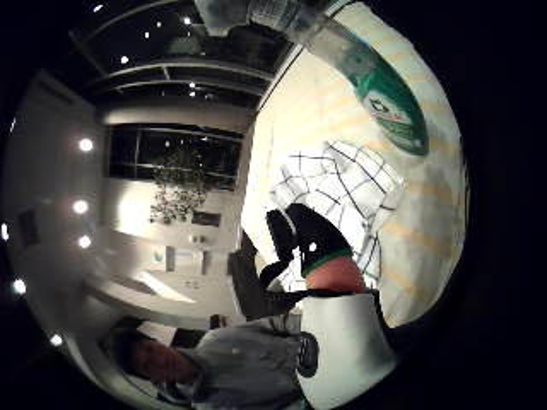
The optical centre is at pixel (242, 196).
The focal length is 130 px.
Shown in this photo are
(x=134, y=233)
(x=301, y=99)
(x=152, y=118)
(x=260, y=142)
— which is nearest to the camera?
(x=301, y=99)

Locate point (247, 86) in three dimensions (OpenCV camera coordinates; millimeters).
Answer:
(78, -2084, 2041)

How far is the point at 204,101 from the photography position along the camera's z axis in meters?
2.281

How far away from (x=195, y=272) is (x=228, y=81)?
486.7cm

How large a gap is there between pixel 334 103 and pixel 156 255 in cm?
448.0

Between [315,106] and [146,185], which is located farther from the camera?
[146,185]

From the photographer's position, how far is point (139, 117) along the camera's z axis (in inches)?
76.81

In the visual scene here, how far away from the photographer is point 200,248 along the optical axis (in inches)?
138.42

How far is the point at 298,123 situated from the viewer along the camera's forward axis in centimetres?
40.9

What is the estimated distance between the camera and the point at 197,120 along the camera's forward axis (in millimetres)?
2321

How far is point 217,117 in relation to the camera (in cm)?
241.4

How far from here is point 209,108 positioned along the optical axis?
7.664ft

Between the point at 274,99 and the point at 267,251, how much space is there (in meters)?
0.818

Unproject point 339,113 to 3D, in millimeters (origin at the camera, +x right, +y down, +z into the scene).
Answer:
(225, -193, 231)

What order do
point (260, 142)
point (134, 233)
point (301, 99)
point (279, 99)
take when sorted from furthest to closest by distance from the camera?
point (134, 233) → point (260, 142) → point (279, 99) → point (301, 99)

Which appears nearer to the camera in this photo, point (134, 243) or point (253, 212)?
point (253, 212)

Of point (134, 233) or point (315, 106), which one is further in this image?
point (134, 233)

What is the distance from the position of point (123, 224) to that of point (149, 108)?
10.023 feet

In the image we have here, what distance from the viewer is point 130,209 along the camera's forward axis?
2880 millimetres

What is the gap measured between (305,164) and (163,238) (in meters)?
3.905

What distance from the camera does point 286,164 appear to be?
311mm

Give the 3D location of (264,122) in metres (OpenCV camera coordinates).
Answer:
(0.141, -0.493, 0.804)

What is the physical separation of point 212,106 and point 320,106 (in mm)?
2717
